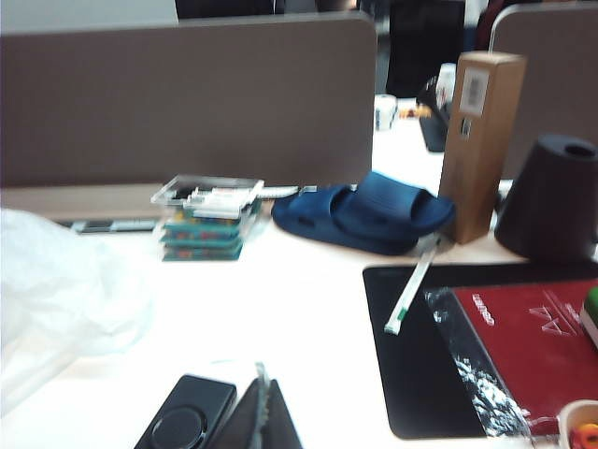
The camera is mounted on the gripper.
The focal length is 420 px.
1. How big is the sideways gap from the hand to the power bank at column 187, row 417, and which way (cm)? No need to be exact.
left: 11
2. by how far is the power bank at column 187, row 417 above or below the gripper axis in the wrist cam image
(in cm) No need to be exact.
down: 31
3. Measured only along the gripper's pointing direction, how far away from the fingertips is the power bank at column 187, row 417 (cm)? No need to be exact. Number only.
20
